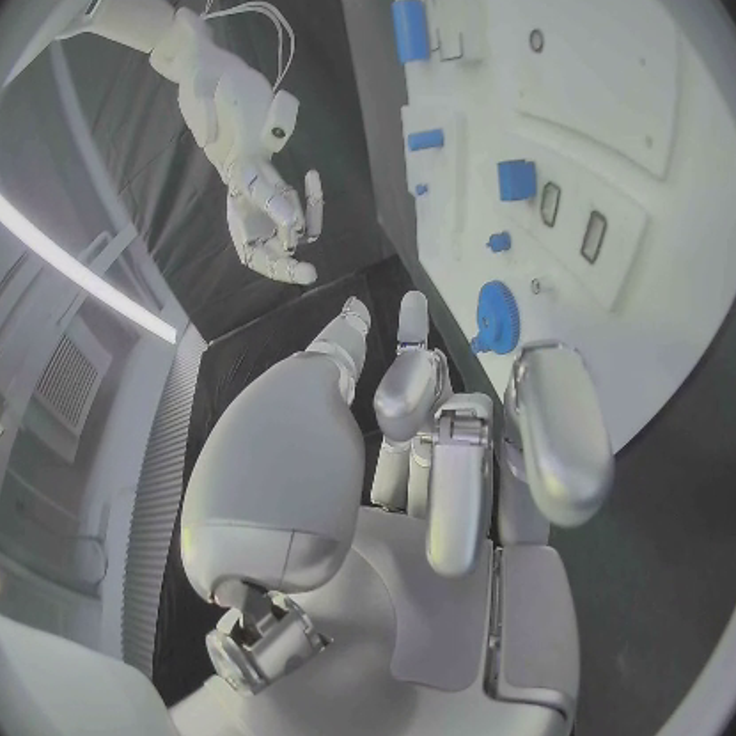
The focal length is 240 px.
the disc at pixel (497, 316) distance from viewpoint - 207 mm
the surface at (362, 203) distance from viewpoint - 1143 mm
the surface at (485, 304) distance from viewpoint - 226 mm
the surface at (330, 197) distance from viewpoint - 1090 mm
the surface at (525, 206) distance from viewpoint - 138 mm
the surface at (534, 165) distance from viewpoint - 117 mm
